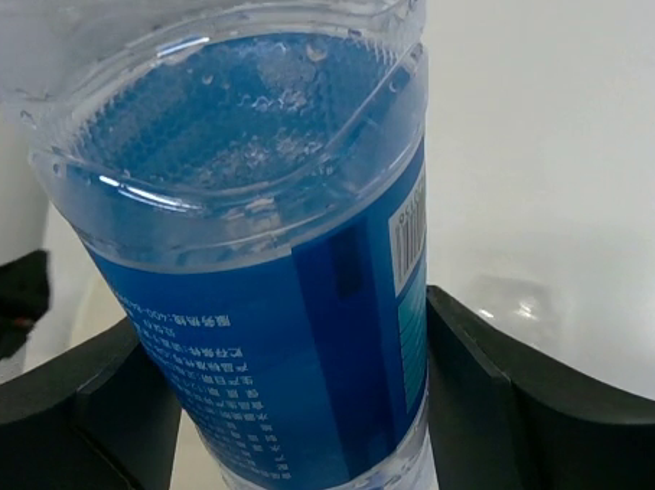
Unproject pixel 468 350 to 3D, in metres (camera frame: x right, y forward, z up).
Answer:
(0.024, 0.100, -0.018)

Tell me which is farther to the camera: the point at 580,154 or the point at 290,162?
the point at 580,154

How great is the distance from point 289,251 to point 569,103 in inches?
18.97

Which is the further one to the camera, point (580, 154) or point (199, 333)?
point (580, 154)

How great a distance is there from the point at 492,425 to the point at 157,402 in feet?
0.209

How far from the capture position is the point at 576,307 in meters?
0.461

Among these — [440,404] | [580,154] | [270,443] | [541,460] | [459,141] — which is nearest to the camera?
[541,460]

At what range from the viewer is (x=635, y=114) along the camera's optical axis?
0.459 m

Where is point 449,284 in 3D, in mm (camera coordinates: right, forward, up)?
(110, 518, -35)

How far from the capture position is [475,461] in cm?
9.8

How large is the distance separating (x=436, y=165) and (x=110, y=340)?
47.0 centimetres

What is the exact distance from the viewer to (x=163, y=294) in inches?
3.05

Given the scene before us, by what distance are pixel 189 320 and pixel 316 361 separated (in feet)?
0.065

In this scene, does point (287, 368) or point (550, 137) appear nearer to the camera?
point (287, 368)

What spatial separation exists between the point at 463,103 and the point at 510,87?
0.144 feet

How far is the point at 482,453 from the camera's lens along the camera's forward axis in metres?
0.094

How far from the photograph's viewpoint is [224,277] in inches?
2.91

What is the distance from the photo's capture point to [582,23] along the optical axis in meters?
0.491

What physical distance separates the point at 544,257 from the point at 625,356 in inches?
3.77

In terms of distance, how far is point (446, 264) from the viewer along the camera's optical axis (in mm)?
521

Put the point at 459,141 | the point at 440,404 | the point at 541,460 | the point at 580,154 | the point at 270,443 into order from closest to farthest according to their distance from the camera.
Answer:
the point at 541,460 → the point at 270,443 → the point at 440,404 → the point at 580,154 → the point at 459,141

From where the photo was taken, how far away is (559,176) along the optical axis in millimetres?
482

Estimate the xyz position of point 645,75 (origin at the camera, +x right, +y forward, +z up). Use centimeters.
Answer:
(26.0, 45.9, 13.9)
